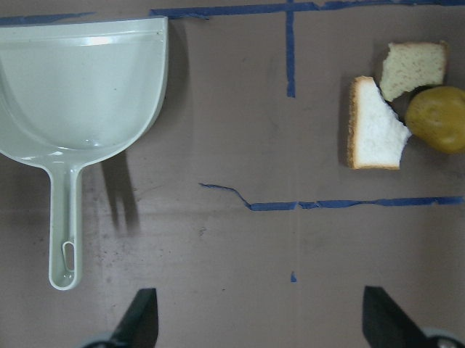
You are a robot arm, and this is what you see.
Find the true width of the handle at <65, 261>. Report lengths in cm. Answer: 3.1 centimetres
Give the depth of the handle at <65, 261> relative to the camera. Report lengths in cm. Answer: 35.9 centimetres
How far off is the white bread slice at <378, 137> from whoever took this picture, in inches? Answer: 15.8 inches
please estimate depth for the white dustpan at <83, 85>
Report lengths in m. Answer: 0.413 metres
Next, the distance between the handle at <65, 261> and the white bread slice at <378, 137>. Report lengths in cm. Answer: 37.9 centimetres
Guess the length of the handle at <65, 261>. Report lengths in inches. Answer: 5.2 inches
